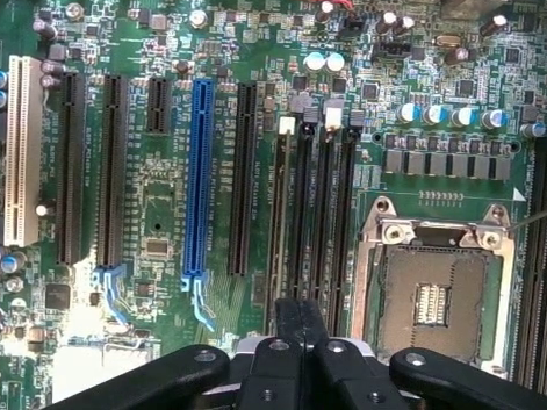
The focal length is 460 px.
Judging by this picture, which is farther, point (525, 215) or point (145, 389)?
point (525, 215)

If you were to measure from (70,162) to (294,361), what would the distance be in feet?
0.494

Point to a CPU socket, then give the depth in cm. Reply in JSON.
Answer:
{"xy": [432, 286], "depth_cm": 22.5}

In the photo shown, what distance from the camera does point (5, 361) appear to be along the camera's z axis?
221mm

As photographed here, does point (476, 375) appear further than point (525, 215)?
No

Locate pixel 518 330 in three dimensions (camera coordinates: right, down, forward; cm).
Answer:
(12.1, 6.2, 23.1)

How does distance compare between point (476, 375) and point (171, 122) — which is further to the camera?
point (171, 122)

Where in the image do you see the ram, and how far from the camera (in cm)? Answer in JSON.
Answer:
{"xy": [273, 208], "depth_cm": 21.8}

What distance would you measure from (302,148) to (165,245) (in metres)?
0.080

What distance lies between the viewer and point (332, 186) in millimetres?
217

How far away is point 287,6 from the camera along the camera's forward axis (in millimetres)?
210

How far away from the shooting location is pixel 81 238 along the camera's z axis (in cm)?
21.4

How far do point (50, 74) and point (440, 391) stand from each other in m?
0.198

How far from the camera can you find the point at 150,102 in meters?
0.208

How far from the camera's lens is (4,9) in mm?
203

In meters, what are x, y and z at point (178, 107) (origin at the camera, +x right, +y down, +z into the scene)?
(-0.045, -0.046, 0.212)

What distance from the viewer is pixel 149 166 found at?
0.215m

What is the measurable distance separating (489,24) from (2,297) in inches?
10.38

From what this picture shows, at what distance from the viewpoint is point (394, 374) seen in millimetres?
105
